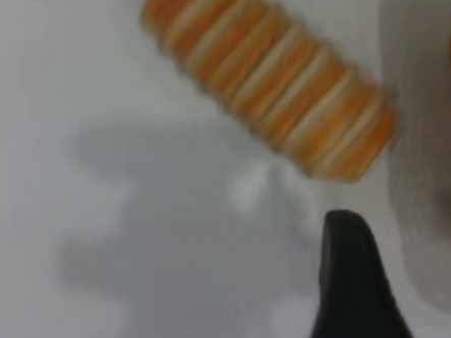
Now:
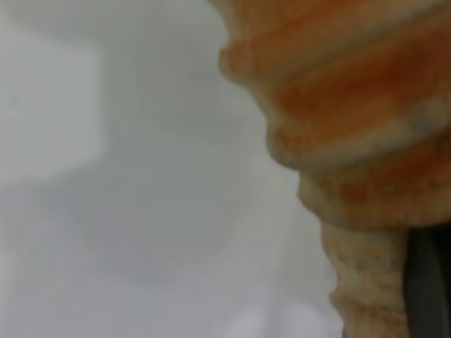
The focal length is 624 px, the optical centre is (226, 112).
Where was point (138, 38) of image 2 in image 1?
out of view
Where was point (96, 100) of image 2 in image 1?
[139, 6]
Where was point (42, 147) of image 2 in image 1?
[117, 39]
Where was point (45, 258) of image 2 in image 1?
[136, 99]
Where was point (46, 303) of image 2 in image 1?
[143, 124]
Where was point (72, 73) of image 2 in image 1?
out of view
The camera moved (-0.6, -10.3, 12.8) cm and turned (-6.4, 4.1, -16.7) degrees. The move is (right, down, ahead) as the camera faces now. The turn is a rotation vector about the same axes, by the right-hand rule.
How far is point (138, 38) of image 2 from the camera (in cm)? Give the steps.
In image 1: out of view, so can't triangulate
Estimated depth ≈ 19.4 cm
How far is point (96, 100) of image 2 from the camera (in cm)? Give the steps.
In image 1: (139, 6)
Lens distortion: small
Corrected for the turn = (139, 6) rotated by (6.4, -4.1, 16.7) degrees = (136, -96)
Disparity in y = -96 − 100 = -196 px
Pixels from centre = -96 − 112 = -208 px
Depth = (focal length × move down − pixels from centre × move ahead) / disparity = (624 × (-10.3) − (-208) × 12.8) / (-196) = (-6427.2 − (-2662.4)) / (-196) = -3764.8 / (-196) = 19.2 cm
